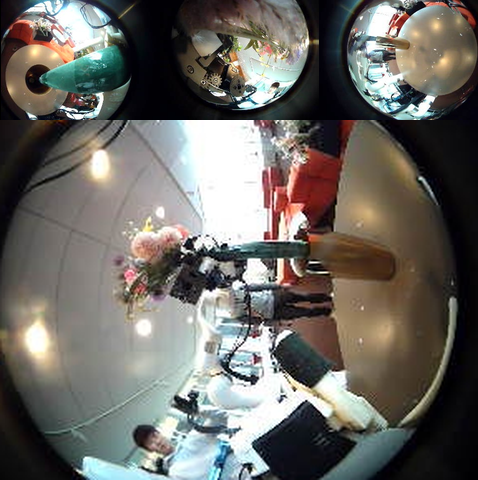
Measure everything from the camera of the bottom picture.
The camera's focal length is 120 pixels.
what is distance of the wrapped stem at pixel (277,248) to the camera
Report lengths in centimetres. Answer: 22.9 centimeters
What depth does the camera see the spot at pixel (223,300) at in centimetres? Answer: 51.1 centimeters
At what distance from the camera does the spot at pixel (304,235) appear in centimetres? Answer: 22.2 centimeters
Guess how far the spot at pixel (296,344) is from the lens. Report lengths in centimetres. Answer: 17.2 centimeters
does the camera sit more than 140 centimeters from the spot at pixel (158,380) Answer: yes
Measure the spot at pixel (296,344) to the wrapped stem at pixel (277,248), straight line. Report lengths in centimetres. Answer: 17.2 centimeters
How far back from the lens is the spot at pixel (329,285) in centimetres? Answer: 164.0 centimeters
